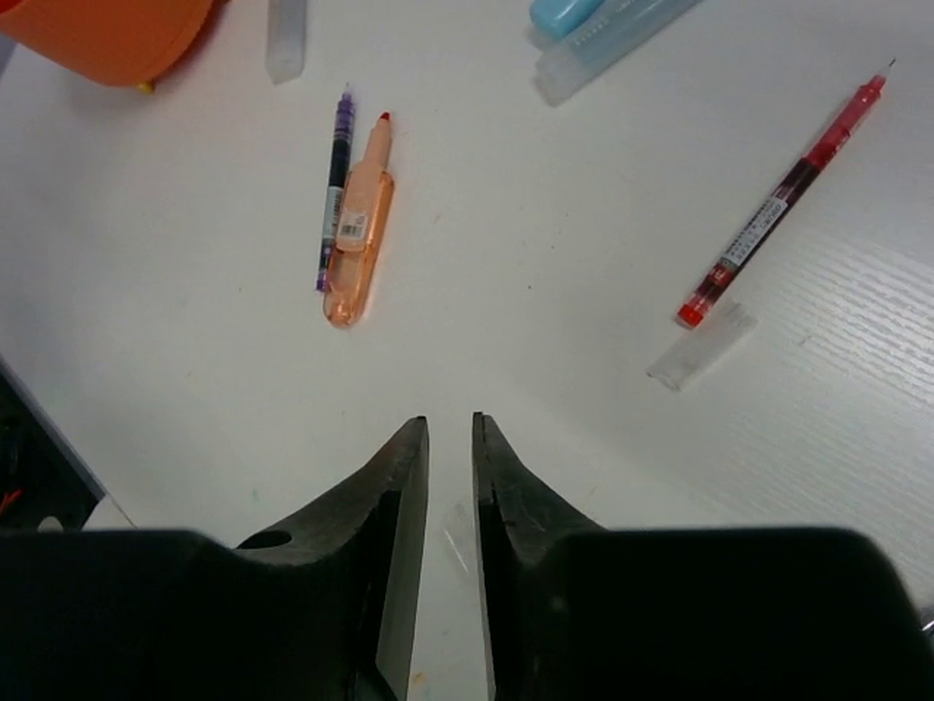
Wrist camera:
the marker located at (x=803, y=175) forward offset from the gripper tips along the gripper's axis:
11.2 cm.
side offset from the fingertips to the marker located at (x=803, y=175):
13.4 cm to the right.
